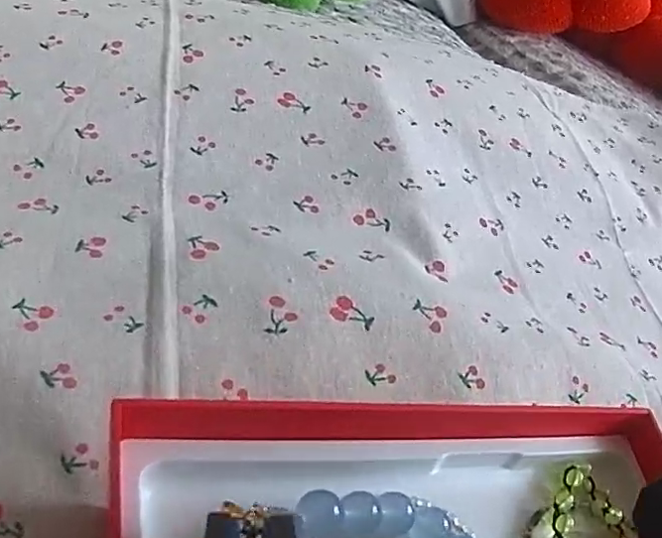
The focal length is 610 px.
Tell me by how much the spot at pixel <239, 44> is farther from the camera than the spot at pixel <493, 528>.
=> 18.9 cm
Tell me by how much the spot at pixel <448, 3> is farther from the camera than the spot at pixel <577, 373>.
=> 45.0 cm
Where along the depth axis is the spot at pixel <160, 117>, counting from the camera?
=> 29.8 cm
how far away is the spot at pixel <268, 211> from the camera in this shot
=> 28.2 cm
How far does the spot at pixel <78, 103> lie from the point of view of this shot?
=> 28.5 cm
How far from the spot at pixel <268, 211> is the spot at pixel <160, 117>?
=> 7.8 cm
